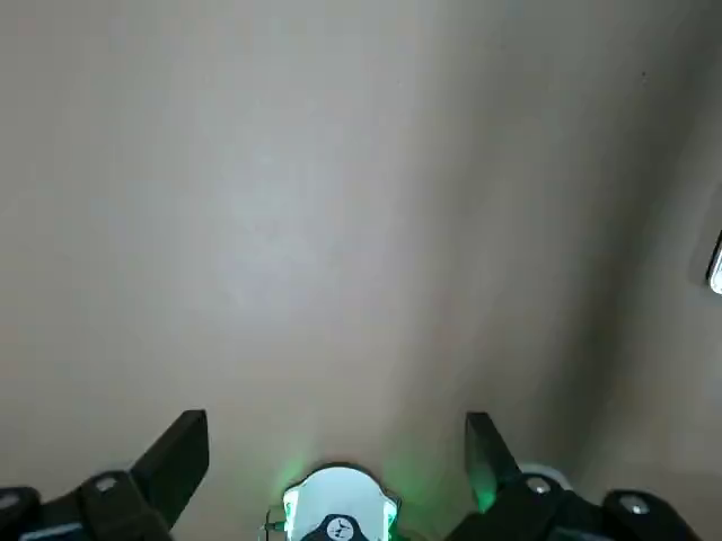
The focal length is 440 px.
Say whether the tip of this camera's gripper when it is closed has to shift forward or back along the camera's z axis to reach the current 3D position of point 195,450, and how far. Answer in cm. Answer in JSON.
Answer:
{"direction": "back", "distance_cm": 2.4}

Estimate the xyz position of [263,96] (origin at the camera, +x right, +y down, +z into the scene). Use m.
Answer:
(-0.125, -0.228, 0.549)

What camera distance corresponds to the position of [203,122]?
0.559m

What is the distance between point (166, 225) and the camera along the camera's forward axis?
600mm

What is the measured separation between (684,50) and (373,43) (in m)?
0.375

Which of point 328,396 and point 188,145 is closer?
point 188,145

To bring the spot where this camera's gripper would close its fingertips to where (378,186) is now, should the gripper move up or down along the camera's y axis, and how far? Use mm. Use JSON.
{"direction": "up", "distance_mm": 170}

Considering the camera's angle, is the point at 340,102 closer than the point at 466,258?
Yes

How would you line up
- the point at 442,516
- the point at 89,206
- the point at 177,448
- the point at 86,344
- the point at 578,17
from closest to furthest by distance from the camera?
1. the point at 177,448
2. the point at 578,17
3. the point at 89,206
4. the point at 86,344
5. the point at 442,516

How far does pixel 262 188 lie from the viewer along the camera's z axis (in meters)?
0.583

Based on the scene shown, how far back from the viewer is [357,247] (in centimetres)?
60.4

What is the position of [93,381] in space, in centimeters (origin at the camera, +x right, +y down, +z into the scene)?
(-41.9, 16.3, 67.4)

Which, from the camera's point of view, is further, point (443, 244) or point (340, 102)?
point (443, 244)

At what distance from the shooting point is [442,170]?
57.2cm

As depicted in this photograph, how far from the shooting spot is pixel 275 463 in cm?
71.3

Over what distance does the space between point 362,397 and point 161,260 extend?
35.6 centimetres

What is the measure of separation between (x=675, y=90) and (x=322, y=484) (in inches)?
29.08

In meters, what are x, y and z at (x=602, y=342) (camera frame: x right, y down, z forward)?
(0.353, 0.096, 0.640)

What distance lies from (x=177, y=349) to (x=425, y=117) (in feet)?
1.593

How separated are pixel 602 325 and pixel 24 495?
2.246 feet

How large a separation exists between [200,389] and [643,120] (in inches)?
28.49

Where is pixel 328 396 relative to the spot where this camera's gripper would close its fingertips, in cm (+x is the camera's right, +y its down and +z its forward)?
(-4.4, 13.3, 51.8)

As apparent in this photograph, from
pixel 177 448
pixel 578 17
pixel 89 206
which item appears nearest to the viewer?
pixel 177 448

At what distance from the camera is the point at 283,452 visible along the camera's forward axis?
70.6 centimetres

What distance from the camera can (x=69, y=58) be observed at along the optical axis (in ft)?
1.769

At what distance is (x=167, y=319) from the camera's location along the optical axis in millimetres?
641

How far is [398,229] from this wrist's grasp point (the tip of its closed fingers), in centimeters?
45.8
